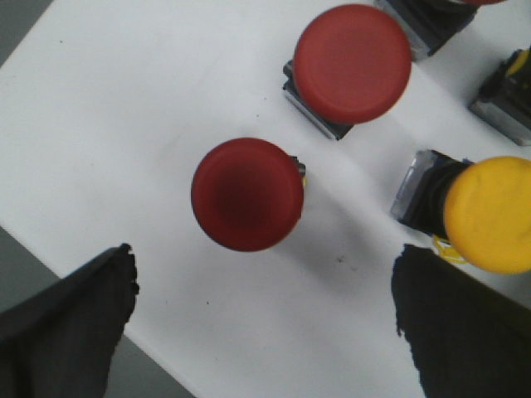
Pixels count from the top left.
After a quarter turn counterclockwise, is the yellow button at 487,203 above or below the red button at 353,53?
Above.

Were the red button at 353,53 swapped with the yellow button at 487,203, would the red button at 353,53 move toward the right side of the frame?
Yes.

